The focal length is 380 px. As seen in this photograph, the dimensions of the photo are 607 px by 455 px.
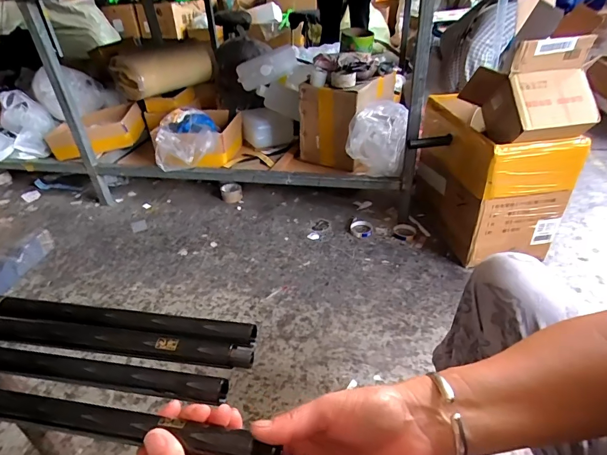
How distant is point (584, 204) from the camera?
142.1 centimetres

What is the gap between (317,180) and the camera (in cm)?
133.7

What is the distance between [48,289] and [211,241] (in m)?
0.507

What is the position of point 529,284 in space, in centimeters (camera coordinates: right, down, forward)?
(29.3, 7.3, 49.5)

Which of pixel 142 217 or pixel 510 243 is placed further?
pixel 142 217

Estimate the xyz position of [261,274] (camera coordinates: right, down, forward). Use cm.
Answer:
(-13.4, 15.1, 121.4)

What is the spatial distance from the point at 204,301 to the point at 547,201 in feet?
3.330

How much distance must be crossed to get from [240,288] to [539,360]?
3.138 ft

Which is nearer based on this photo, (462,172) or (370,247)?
(462,172)

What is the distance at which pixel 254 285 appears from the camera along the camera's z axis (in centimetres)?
118.1

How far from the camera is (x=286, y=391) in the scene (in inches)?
34.63

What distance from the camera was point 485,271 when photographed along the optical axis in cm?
53.0

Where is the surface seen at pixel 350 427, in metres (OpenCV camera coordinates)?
(0.033, 0.139, 0.265)

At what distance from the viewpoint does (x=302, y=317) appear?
107.5cm

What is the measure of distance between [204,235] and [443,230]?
33.65 inches

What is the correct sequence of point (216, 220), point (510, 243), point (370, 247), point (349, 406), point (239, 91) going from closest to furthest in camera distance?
point (349, 406) < point (510, 243) < point (370, 247) < point (216, 220) < point (239, 91)

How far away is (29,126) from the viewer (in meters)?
1.577

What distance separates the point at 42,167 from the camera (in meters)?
1.477

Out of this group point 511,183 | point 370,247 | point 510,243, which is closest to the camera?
point 511,183

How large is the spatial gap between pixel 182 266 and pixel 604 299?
49.26 inches

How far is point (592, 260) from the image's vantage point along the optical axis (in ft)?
3.900

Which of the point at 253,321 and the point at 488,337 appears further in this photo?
the point at 253,321

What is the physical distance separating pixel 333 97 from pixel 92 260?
972mm
